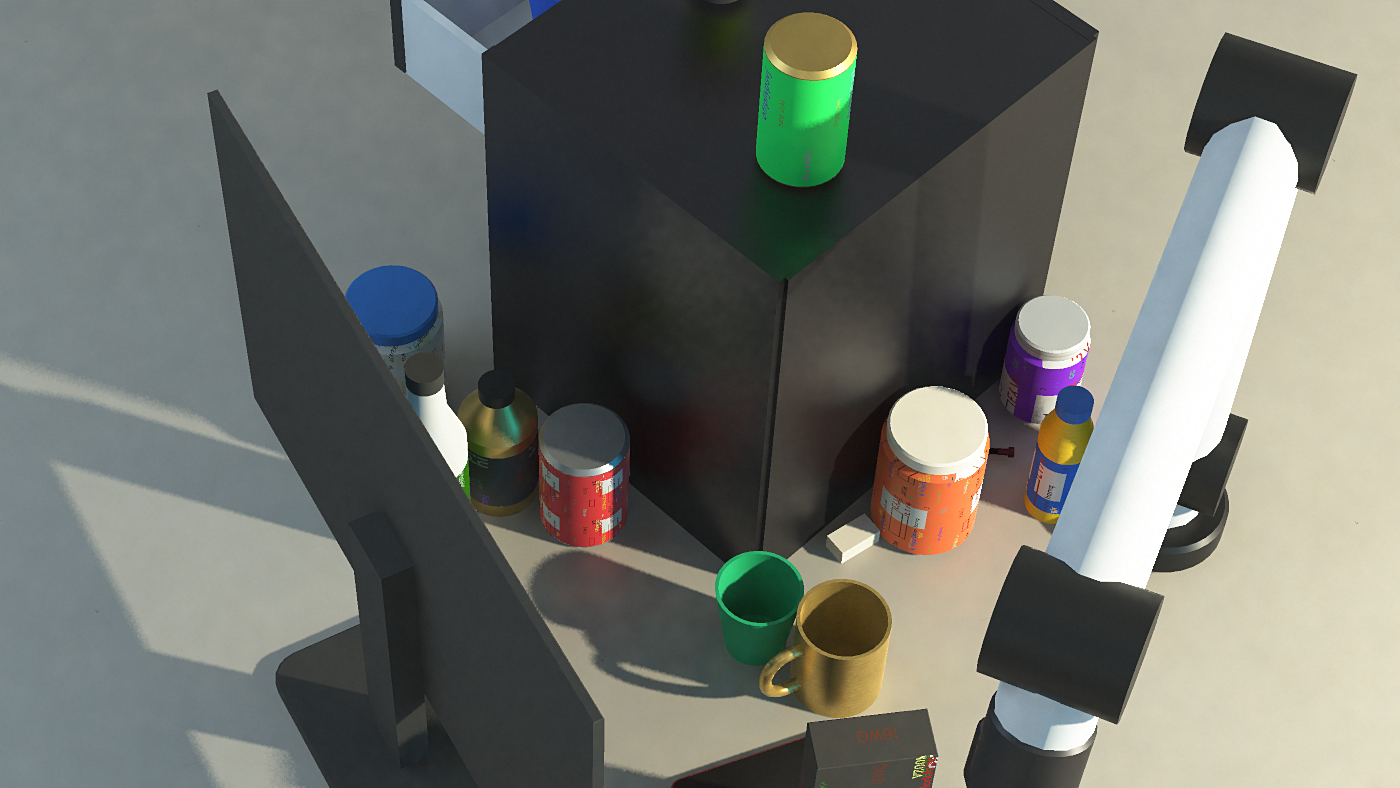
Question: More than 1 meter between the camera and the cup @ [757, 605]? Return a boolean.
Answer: True

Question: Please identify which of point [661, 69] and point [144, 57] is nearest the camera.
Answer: point [661, 69]

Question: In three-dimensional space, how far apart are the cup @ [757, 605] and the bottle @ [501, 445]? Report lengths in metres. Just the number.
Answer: 0.25

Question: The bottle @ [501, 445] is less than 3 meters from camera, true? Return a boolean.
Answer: True

